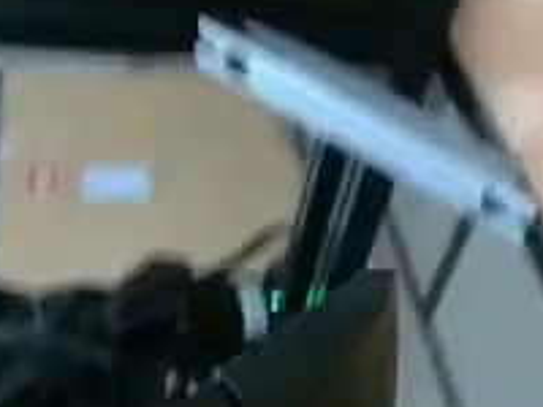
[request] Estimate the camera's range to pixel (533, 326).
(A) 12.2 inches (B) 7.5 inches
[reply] A
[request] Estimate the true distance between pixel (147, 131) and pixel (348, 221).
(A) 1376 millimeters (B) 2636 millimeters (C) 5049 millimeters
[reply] B
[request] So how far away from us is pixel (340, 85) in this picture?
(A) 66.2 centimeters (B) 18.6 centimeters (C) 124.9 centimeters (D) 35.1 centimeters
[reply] D
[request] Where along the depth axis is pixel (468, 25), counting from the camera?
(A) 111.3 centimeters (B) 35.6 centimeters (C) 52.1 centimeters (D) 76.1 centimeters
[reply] B
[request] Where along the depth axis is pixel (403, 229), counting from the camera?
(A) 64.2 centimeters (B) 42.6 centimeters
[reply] B
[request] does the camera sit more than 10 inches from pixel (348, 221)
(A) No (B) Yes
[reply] B
